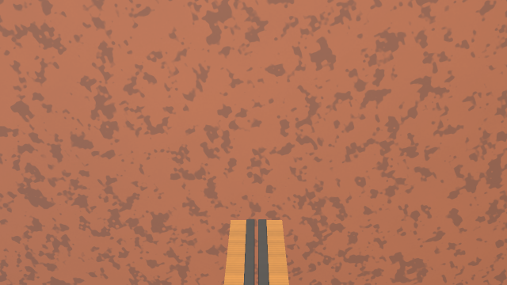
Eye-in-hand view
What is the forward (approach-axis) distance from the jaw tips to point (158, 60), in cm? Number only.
8.3
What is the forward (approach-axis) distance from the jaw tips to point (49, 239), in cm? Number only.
8.2
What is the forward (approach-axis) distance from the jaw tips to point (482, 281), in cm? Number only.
8.0
